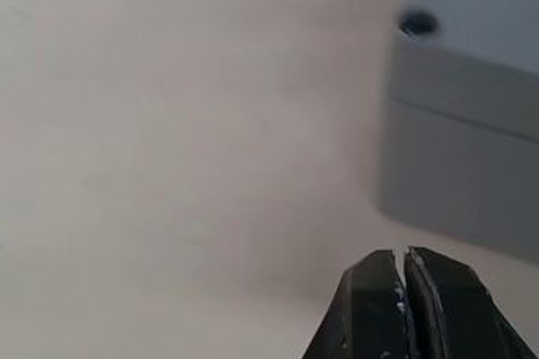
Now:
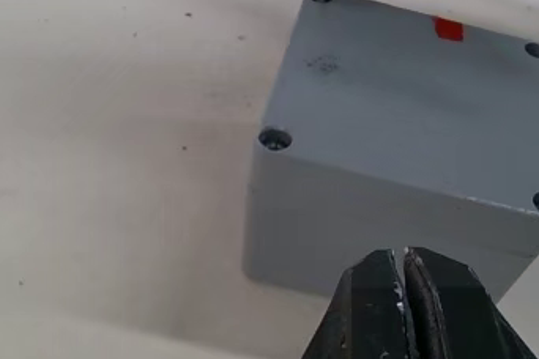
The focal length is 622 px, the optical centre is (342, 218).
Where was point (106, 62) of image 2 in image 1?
[182, 2]
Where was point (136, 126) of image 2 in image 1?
[232, 71]
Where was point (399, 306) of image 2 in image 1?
on the gripper
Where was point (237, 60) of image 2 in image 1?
out of view
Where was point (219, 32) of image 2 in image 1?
out of view
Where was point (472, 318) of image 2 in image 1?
on the gripper
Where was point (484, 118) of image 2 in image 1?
out of view
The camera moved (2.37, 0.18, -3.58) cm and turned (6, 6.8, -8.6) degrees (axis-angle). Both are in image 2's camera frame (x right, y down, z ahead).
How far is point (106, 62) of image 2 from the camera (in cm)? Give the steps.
Match in image 1: (182, 2)
Lens distortion: small
Corrected for the turn = (182, 2) rotated by (-6, -6.8, 8.6) degrees = (137, 40)
Disparity in x = 137 - 106 = 31 px
Pixels from centre = 137 - 342 = -205 px
Depth = (focal length * move right - pixels from centre * move ahead) / disparity = (622 * 2.37 - (-205) * (-3.58)) / 31 = (1474.14 - 733.9) / 31 = 740.24 / 31 = 23.9 cm
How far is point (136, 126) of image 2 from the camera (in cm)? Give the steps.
Match in image 1: (232, 71)
Lens distortion: small
Corrected for the turn = (232, 71) rotated by (-6, -6.8, 8.6) degrees = (176, 115)
Disparity in x = 176 - 136 = 40 px
Pixels from centre = 176 - 342 = -166 px
Depth = (focal length * move right - pixels from centre * move ahead) / disparity = (622 * 2.37 - (-166) * (-3.58)) / 40 = (1474.14 - 594.28) / 40 = 879.86 / 40 = 22.0 cm
